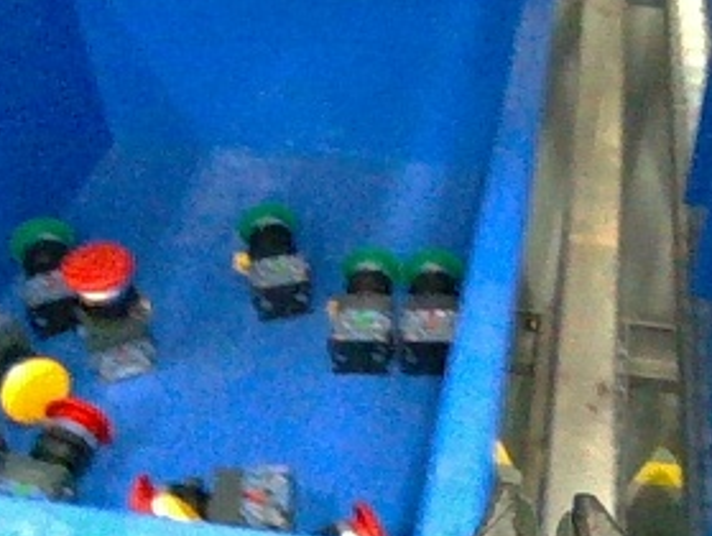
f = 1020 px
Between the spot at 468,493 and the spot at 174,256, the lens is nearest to the spot at 468,493.
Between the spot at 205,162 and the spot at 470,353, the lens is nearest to the spot at 470,353.
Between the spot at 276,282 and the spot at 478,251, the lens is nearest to the spot at 478,251.
